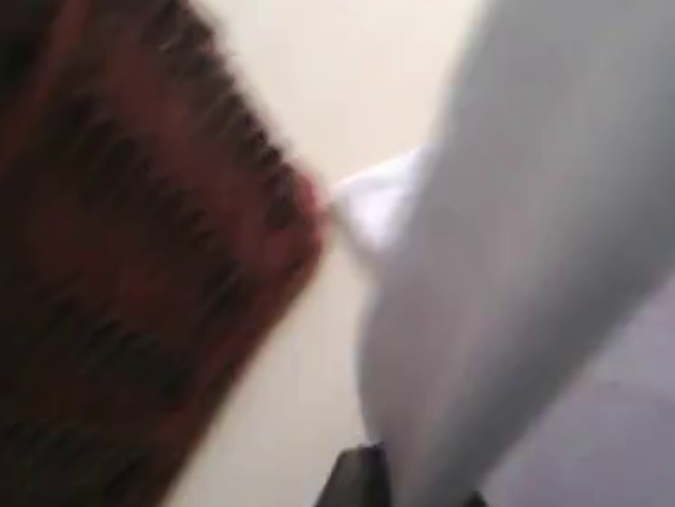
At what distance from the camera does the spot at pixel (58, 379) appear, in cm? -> 24
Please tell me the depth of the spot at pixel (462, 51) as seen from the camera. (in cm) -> 38
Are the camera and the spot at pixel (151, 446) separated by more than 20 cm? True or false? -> true
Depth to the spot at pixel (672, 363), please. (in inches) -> 13
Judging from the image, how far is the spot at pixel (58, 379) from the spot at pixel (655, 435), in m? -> 0.20
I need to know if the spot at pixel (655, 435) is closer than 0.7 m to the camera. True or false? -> true
